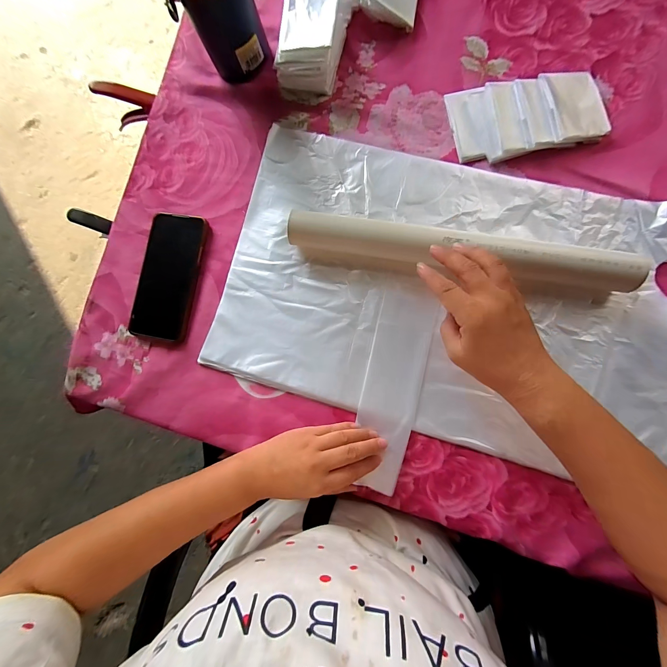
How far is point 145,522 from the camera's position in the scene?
0.27 meters

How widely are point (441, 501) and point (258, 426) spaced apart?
223 mm

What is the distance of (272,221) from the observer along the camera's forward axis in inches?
14.61

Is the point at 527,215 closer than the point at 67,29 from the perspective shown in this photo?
Yes

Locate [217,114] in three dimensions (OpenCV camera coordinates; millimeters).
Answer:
(-156, -295, 400)

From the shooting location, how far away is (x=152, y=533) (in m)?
0.27

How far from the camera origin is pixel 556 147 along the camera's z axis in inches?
13.29

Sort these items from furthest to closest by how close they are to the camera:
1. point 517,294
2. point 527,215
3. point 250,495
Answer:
point 527,215, point 250,495, point 517,294

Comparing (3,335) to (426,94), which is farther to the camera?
(3,335)

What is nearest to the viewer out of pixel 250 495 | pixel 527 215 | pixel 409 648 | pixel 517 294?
pixel 409 648

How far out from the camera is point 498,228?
1.110ft

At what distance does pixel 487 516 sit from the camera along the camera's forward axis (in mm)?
320

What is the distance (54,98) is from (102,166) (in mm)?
291

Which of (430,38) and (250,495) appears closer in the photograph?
(250,495)

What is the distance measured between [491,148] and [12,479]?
1593 millimetres

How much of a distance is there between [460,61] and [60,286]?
4.428ft

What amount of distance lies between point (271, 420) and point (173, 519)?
0.13 meters

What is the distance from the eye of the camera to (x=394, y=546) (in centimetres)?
32.3

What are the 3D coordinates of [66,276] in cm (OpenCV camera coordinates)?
(-97.4, -20.7, 108.2)

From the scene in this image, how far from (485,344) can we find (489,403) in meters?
0.11

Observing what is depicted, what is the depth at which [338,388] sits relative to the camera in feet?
1.14

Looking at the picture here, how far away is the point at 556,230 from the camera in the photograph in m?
0.33

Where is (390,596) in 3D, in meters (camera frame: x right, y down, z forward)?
(0.041, 0.191, 0.216)
